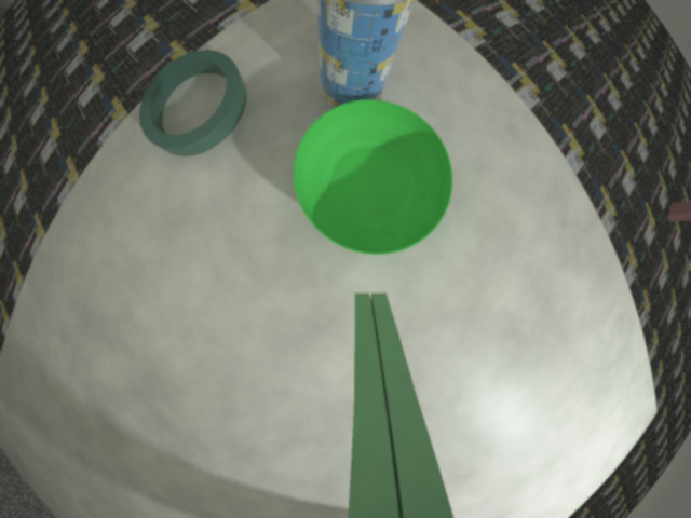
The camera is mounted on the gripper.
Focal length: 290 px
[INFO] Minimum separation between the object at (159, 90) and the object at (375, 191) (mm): 70
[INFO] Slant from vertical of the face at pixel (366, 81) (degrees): 0
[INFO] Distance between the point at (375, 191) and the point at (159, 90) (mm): 222
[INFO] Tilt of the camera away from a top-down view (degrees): 4
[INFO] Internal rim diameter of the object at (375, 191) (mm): 111
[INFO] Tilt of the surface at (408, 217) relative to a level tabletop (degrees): 38
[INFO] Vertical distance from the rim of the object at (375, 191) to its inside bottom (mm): 35
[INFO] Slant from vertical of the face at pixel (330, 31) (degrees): 0
